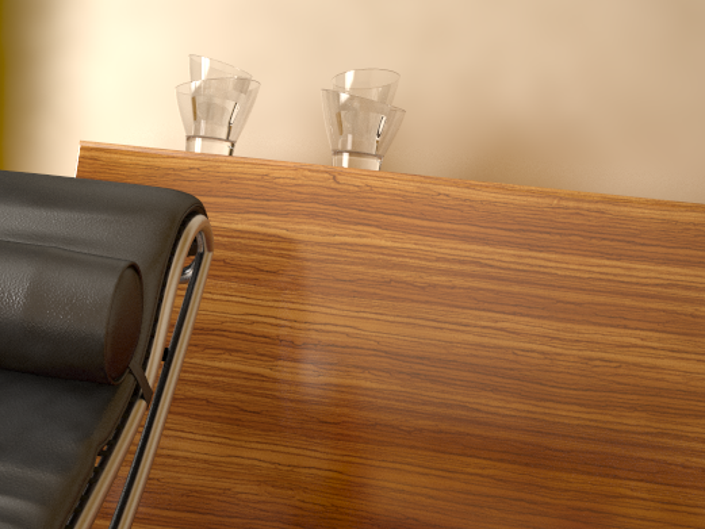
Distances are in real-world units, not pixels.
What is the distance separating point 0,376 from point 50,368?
0.29 feet

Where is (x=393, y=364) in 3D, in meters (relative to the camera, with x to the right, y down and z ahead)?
(0.06, 0.15, 1.94)

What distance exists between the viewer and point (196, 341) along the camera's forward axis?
6.46 feet

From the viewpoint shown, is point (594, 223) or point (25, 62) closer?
point (594, 223)

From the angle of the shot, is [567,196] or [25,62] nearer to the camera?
[567,196]

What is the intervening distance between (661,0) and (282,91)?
0.77 m

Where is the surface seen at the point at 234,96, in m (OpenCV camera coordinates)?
(-0.21, -0.29, 2.09)

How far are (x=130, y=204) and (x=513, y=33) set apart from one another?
1195 mm

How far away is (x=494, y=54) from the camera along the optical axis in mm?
2383

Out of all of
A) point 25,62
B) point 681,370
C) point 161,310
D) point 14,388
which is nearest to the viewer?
point 14,388

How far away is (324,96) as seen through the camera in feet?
6.87

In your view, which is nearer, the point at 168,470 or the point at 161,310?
the point at 161,310

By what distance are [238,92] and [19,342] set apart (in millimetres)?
966

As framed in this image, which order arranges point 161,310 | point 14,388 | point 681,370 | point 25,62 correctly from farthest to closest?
point 25,62
point 681,370
point 161,310
point 14,388

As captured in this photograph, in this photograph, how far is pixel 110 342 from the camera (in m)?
1.22

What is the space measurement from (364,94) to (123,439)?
965mm

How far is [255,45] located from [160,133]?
0.88 feet

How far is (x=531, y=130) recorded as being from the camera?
7.78ft

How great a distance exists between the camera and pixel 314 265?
1.96 metres

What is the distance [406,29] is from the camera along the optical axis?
2402 millimetres

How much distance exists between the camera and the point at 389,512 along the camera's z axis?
6.33 ft

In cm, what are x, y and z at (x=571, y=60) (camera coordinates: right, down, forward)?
(43, -40, 237)

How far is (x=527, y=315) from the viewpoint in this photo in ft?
6.30
